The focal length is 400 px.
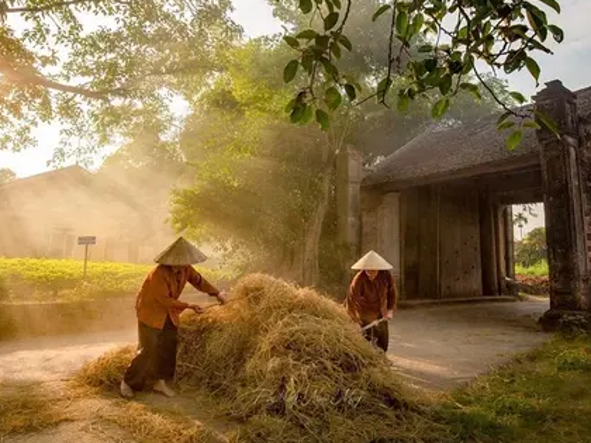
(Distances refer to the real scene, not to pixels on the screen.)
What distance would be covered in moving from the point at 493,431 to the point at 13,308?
8385 millimetres

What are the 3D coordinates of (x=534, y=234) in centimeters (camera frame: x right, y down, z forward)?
(1919, 106, 3384)

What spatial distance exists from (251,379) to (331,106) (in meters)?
3.01

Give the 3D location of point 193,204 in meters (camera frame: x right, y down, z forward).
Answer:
(-3.17, -0.52, 12.24)

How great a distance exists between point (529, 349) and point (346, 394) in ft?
16.7

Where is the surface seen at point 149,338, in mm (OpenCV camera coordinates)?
(-1673, 1337, 4468)

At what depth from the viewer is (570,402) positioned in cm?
444

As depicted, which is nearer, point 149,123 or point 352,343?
point 352,343

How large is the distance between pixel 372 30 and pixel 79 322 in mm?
15724

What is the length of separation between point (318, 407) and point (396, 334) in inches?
224

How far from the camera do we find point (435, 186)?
49.1 feet

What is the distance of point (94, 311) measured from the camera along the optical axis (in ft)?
29.0

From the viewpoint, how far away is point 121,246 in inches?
1008

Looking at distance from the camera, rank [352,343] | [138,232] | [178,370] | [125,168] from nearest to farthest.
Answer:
[352,343] < [178,370] < [138,232] < [125,168]

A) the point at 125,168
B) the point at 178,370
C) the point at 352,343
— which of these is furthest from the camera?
the point at 125,168

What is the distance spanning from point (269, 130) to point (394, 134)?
13.2m

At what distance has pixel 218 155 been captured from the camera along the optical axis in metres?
12.3

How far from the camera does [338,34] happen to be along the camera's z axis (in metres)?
1.92

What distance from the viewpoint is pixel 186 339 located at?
204 inches

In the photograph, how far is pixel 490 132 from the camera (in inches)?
524

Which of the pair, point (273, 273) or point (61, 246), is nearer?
point (273, 273)

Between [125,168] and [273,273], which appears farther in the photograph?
[125,168]

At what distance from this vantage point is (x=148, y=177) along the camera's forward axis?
3252cm
